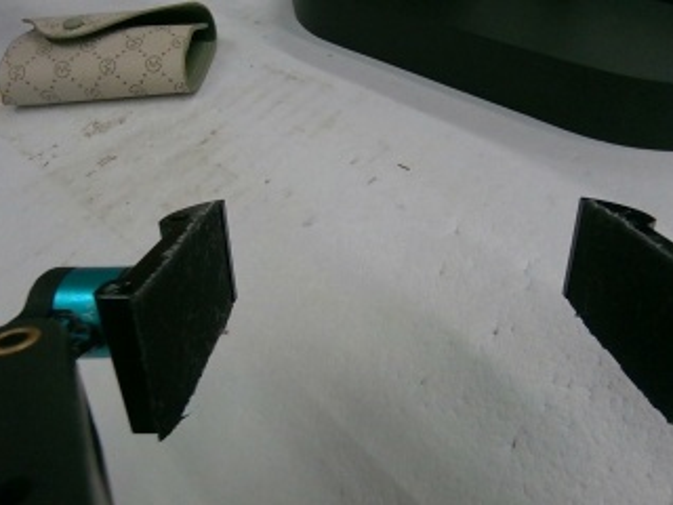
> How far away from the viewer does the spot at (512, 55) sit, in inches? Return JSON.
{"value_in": 7.4}
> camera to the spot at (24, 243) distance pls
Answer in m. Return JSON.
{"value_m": 0.192}
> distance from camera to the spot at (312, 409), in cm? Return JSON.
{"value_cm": 13.1}
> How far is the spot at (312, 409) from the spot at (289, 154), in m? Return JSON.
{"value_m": 0.116}
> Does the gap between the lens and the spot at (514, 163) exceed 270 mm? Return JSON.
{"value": false}
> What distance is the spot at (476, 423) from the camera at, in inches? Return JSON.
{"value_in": 4.8}
